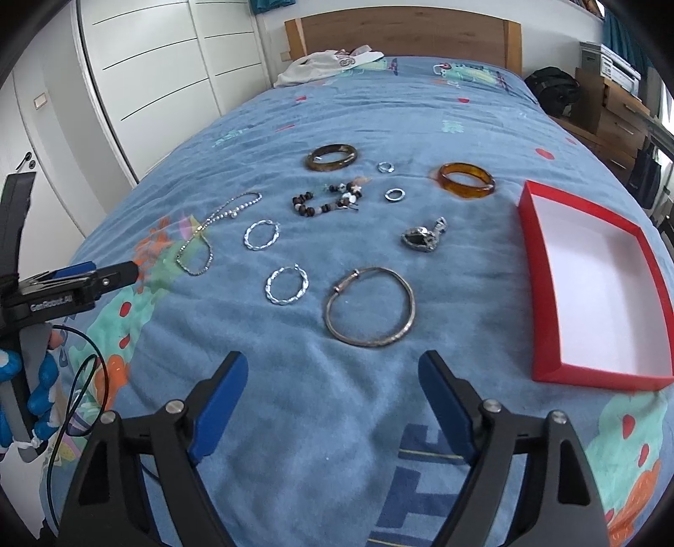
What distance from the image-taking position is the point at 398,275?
20.5 centimetres

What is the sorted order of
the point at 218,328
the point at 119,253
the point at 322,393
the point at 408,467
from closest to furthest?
the point at 408,467, the point at 322,393, the point at 218,328, the point at 119,253

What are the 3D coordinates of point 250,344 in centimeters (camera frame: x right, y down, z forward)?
(-6.5, 4.8, 19.2)

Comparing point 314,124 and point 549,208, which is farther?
point 314,124

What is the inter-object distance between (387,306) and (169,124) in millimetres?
1385

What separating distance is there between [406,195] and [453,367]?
0.193m

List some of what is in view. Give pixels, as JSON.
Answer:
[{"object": "thin silver bangle", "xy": [370, 306]}, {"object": "black cable", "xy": [80, 378]}, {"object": "dark brown bangle", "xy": [331, 156]}, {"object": "bead bracelet", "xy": [326, 197]}, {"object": "wooden headboard", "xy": [400, 33]}, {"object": "silver chain necklace", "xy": [200, 229]}]

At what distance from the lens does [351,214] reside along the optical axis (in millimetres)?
263

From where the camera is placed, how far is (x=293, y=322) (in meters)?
0.200

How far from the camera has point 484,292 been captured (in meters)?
0.177

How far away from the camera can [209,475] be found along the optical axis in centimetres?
13.3

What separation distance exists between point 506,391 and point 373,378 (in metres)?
0.093

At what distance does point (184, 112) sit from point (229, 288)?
4.425 ft

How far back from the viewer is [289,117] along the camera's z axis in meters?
0.550

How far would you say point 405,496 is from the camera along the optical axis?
0.366 ft

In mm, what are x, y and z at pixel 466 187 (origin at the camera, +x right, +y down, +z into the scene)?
(152, -110, 253)

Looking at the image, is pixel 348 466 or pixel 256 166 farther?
pixel 256 166

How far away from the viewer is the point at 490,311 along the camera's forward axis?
0.168 metres
